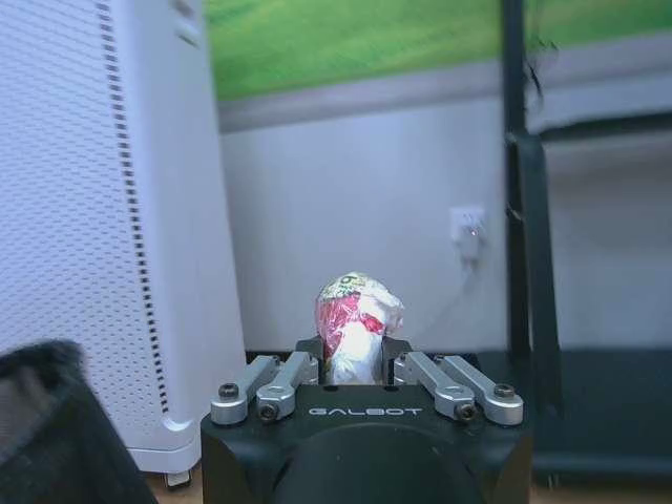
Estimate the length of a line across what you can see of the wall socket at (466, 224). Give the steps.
Real span ≈ 7.9 cm
Edges: (450, 224), (484, 224)
Span in the image = 484 − 450 = 34 px
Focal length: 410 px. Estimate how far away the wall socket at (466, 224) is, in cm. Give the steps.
Depth = focal length × real span ÷ span in the image = 410 × 7.9 ÷ 34 = 95.3 cm
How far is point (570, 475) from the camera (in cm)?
60.0
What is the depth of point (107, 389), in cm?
68.5
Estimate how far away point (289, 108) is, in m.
1.065
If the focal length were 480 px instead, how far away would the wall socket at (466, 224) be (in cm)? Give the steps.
Depth = focal length × real span ÷ span in the image = 480 × 7.9 ÷ 34 = 111.5 cm
